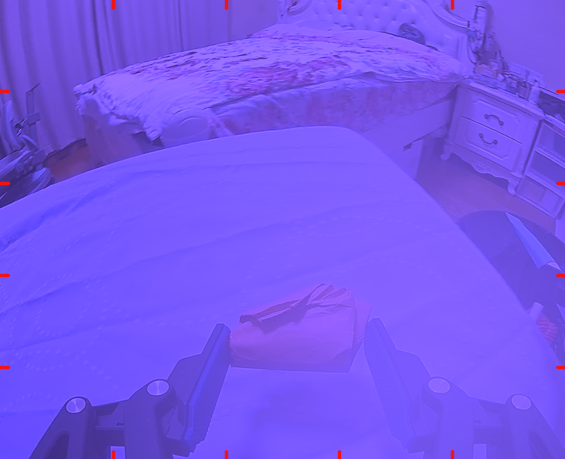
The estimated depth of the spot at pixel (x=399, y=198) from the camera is 253 millimetres.
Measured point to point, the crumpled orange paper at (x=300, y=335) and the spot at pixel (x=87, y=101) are 1670 millimetres apart.
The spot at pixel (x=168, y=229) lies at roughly 236 millimetres from the camera.
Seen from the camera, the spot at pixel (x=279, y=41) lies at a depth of 1747 millimetres.
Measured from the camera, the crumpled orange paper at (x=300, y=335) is 106 millimetres away.
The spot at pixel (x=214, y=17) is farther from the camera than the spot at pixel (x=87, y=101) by 1301 millimetres.
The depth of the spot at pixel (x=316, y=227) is 227 millimetres.
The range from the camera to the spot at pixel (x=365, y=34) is 1594 millimetres.
